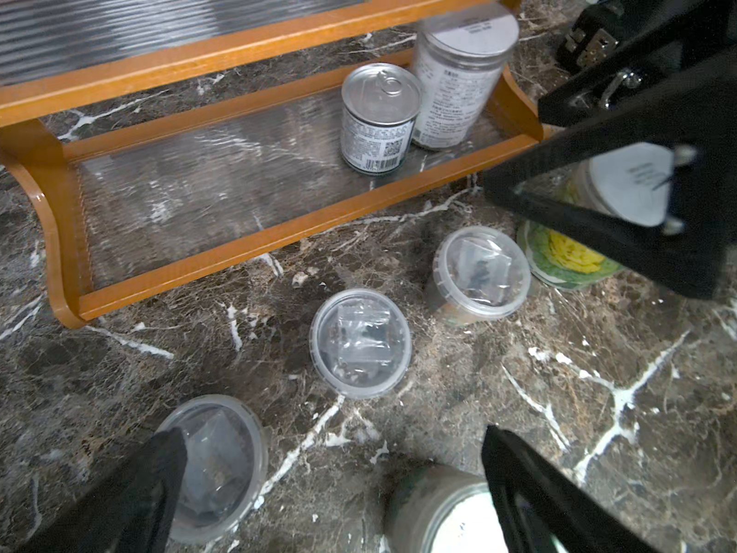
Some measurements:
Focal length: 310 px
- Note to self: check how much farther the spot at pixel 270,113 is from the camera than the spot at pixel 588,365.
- In this image, the spot at pixel 270,113 is behind the spot at pixel 588,365 by roughly 59 mm.
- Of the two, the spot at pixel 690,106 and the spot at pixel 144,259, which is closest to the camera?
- From the camera's viewpoint, the closer of the spot at pixel 690,106 and the spot at pixel 144,259 is the spot at pixel 690,106.
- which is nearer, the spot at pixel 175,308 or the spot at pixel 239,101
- Between the spot at pixel 175,308 and the spot at pixel 239,101, the one more in the foreground is the spot at pixel 175,308.
